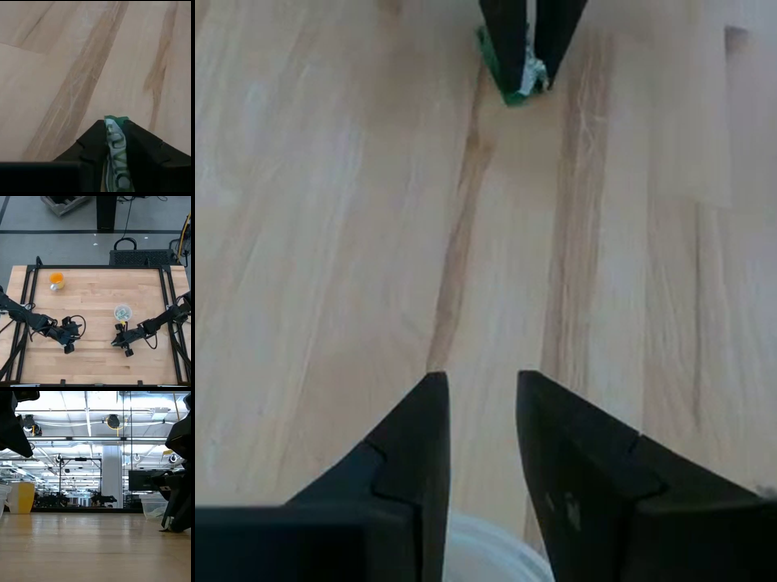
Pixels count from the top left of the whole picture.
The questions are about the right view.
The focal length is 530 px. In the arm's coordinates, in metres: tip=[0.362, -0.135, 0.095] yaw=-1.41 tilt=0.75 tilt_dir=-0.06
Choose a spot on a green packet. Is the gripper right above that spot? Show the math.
Green packet: pixel (514, 95)
Where the gripper would land: (408, 439)
Offset right in the picture: about 0.051 m
Offset up in the picture: about 0.168 m
Picture right, in the arm's axes = (cos(yaw), sin(yaw)) = (cos(-1.41), sin(-1.41)) = (0.160, -0.987)
Picture up, in the arm's axes = (-sin(yaw), cos(yaw)) = (0.987, 0.160)
Move = offset right * picture right + offset up * picture up = 0.051 * (0.160, -0.987) + 0.168 * (0.987, 0.160) = (0.174, -0.023) m
Target = tip + move = (0.362, -0.135) + (0.174, -0.023) = (0.536, -0.158) m
Distance to move = sqrt(0.174^2 + (-0.023)^2) = 0.176 m
Lined up (within 0.02 m)? 0.176 >= 0.02, so no
